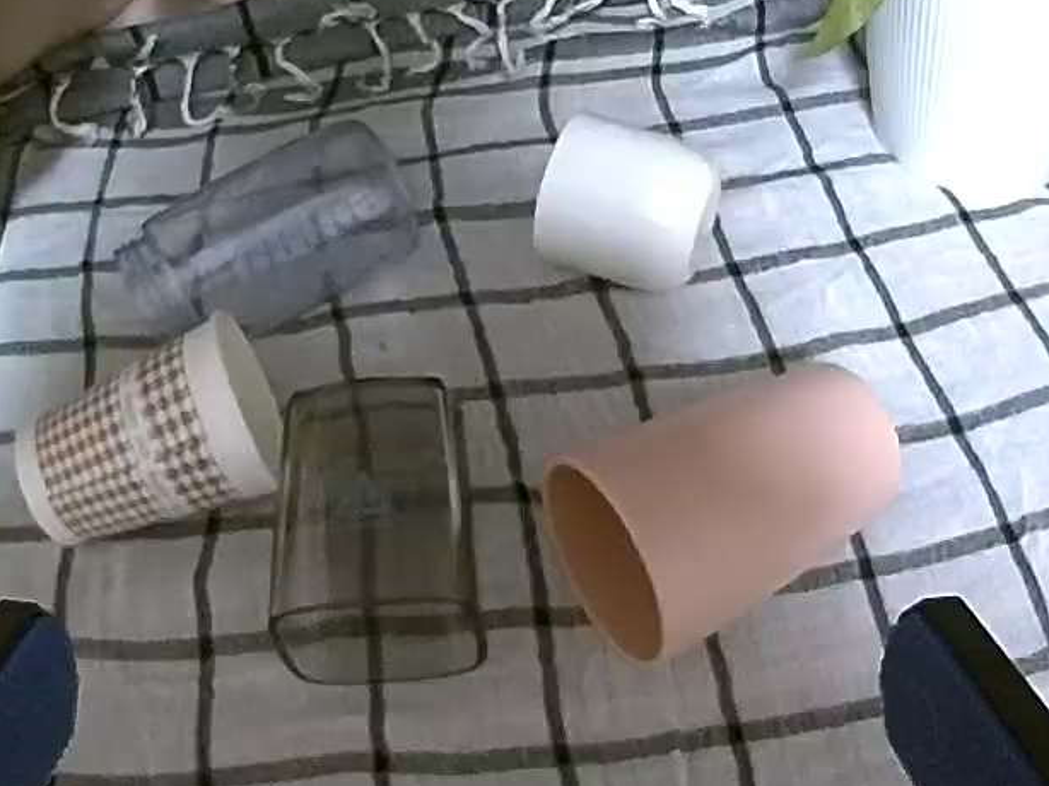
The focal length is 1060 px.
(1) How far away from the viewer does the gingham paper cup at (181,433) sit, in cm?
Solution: 35.6 centimeters
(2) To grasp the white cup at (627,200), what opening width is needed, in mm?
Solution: 72 millimeters
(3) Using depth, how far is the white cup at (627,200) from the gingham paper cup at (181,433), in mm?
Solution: 197 millimeters
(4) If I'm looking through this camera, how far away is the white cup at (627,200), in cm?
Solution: 42.2 centimeters
